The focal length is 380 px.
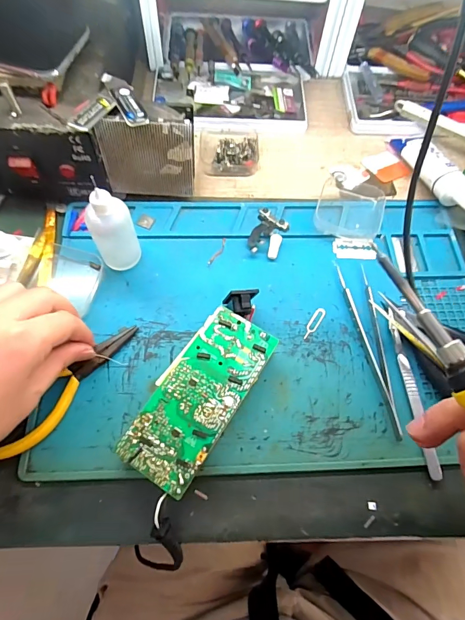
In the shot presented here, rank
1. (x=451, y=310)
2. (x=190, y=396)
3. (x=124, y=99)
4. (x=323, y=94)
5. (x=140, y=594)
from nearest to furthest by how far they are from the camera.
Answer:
1. (x=190, y=396)
2. (x=124, y=99)
3. (x=451, y=310)
4. (x=140, y=594)
5. (x=323, y=94)

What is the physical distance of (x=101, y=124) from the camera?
0.994ft

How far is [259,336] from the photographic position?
29.5 centimetres

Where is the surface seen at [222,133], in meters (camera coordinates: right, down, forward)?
(-0.011, -0.197, 0.419)

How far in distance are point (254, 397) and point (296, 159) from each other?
0.267m

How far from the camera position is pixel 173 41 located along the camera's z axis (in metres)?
0.468

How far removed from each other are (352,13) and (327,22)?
26mm

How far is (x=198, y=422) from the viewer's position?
26.5 centimetres

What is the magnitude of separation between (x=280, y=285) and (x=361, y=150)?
203 millimetres

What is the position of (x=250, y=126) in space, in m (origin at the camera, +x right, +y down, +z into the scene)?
(0.020, -0.204, 0.418)

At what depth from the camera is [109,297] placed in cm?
32.9

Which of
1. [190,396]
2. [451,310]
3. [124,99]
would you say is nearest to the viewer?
[190,396]

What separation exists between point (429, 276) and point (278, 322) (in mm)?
151

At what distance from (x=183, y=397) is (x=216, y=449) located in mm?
48

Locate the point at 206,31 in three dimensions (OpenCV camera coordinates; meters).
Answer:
(-0.033, -0.353, 0.476)

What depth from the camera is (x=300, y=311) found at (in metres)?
0.333

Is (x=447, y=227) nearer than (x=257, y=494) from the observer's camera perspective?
No

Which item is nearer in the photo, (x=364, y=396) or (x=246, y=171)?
(x=364, y=396)

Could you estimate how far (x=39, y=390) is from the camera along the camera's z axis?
25.0 cm

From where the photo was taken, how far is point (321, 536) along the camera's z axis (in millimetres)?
262

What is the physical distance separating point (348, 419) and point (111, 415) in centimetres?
18.3

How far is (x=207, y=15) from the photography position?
1.613 ft

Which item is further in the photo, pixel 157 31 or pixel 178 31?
pixel 178 31
